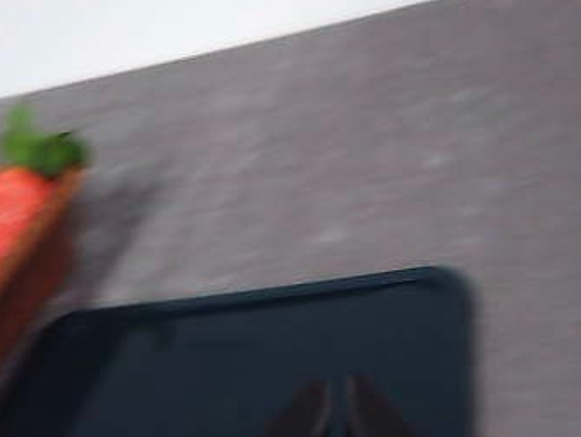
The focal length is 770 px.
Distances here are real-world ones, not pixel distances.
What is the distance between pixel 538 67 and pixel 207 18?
348 millimetres

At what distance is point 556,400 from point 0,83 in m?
0.721

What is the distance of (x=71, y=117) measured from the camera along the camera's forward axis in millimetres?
776

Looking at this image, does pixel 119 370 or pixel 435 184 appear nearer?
pixel 119 370

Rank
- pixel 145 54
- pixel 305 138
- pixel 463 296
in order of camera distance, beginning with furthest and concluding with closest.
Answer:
pixel 145 54 → pixel 305 138 → pixel 463 296

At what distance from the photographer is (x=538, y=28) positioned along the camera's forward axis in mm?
602

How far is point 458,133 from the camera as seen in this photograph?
0.522 meters

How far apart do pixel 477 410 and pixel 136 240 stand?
0.959 ft

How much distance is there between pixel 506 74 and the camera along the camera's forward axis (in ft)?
1.843

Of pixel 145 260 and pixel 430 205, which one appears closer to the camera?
pixel 430 205

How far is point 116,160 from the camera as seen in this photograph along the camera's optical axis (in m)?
0.664

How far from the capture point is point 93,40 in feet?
2.656

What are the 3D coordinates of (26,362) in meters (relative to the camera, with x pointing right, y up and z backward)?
(-0.157, -0.086, -0.474)

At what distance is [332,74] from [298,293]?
27.8 centimetres

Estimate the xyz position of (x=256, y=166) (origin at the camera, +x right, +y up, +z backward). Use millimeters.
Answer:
(-25, 39, -579)

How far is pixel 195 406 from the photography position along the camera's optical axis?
0.399 metres

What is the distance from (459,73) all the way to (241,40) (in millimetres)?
268

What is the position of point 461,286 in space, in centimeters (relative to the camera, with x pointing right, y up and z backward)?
(8.8, -3.5, -39.5)

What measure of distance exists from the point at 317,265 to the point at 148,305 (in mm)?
107

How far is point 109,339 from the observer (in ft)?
1.532

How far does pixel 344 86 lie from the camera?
2.077ft

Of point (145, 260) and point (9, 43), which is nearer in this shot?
point (145, 260)

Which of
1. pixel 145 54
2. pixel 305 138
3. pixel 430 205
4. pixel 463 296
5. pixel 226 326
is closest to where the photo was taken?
pixel 463 296
